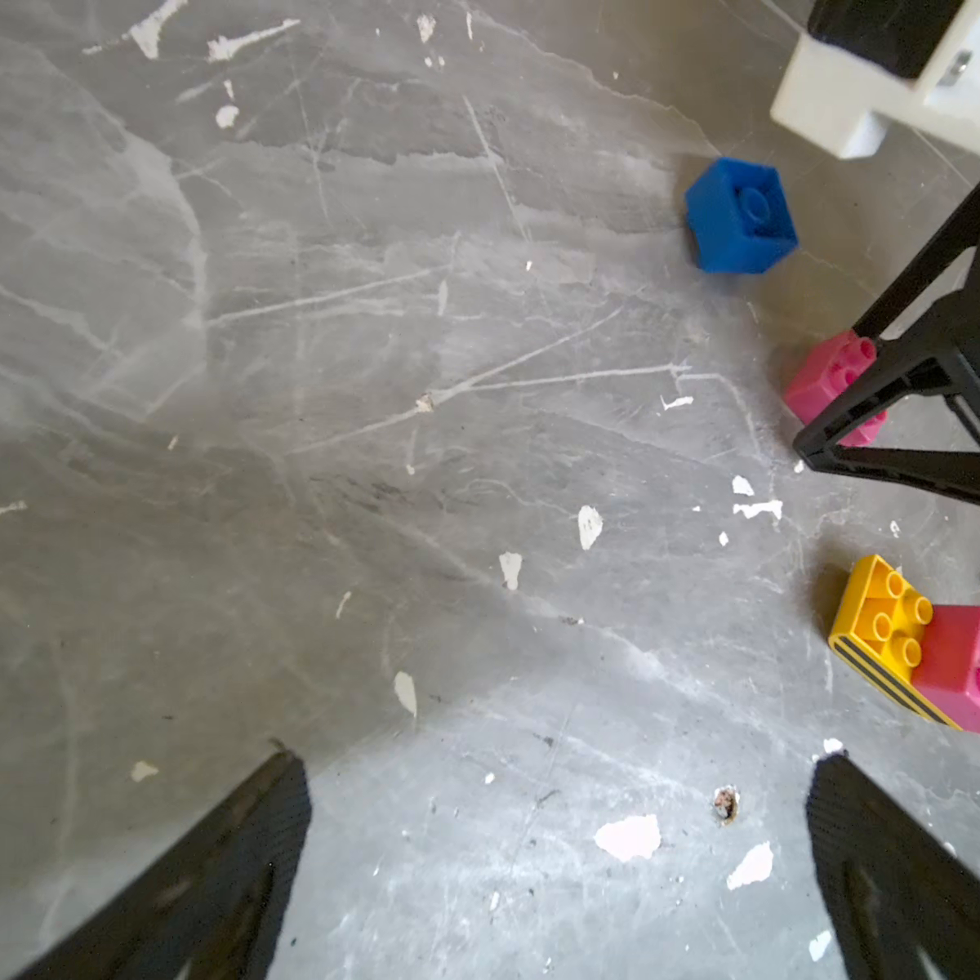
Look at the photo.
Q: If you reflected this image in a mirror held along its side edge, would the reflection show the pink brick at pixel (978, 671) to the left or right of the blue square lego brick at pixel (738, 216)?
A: Left.
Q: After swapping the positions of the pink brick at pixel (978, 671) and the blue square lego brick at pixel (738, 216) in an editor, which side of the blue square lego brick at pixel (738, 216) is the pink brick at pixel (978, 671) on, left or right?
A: Left.
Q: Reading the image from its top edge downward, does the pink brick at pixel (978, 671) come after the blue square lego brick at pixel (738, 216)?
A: Yes.
